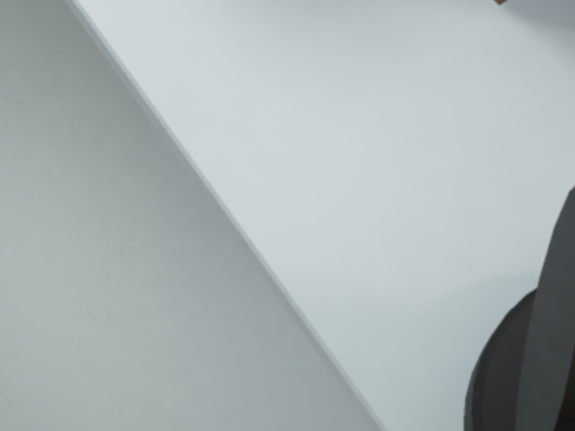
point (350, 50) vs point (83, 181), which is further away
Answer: point (83, 181)
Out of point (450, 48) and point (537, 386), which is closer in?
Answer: point (537, 386)
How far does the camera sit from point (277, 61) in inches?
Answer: 22.1
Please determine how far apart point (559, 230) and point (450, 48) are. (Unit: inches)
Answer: 7.4
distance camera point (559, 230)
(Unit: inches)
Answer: 15.6
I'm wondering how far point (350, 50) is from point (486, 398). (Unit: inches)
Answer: 7.7
